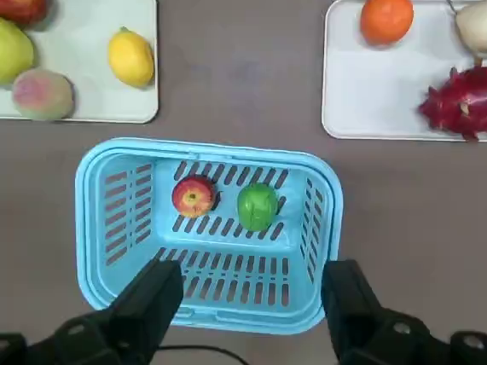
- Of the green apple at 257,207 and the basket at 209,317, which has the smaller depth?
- Between the basket at 209,317 and the green apple at 257,207, the nearer to the camera turns out to be the basket.
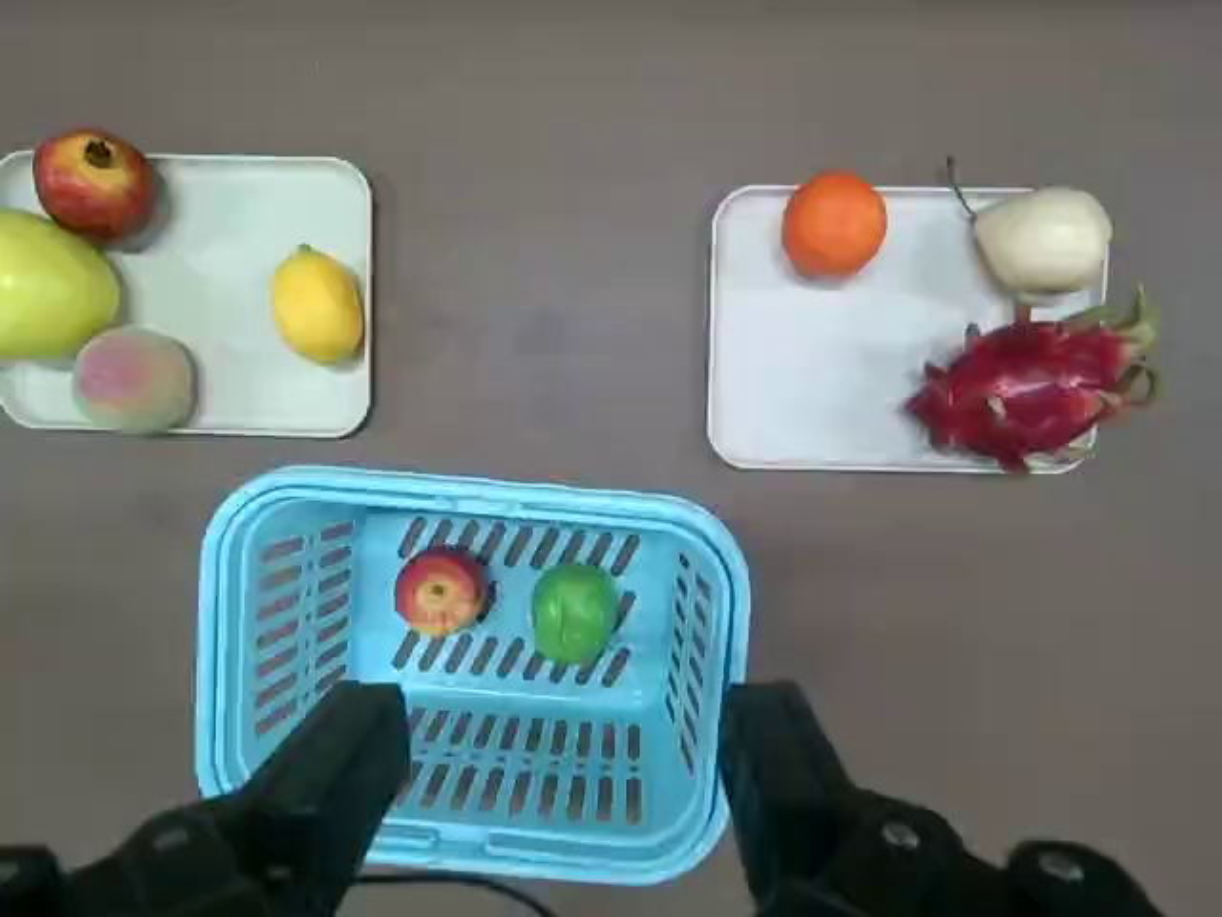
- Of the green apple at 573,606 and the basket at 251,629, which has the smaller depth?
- Between the basket at 251,629 and the green apple at 573,606, the nearer to the camera turns out to be the basket.
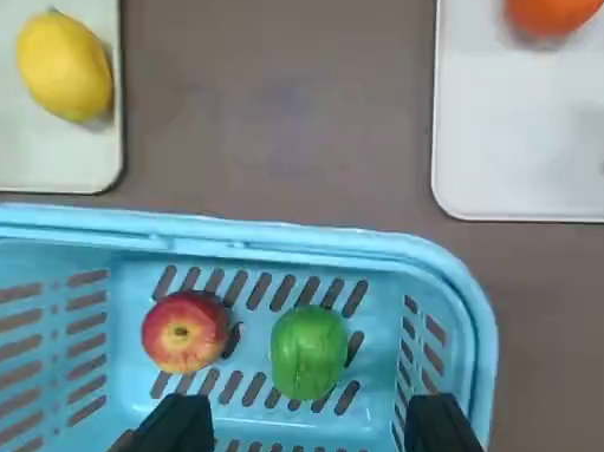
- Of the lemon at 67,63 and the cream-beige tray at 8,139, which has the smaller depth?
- Between the cream-beige tray at 8,139 and the lemon at 67,63, the nearer to the camera turns out to be the lemon.
